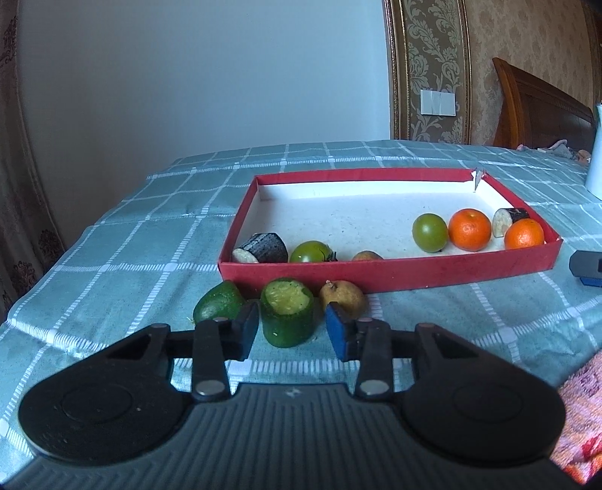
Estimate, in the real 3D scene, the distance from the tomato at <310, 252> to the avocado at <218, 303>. 73 mm
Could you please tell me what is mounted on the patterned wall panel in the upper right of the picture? A white switch plate
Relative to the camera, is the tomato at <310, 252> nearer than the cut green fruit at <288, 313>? no
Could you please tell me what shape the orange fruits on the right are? They are round, roughly like balls.
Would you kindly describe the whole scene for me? A black gripper with two fingers reaches toward a surface covered with a checked cloth, where several pieces of produce sit in and in front of a shallow container. Behind it are a plain pale wall, some patterned wall covering and a curved wooden headboard.
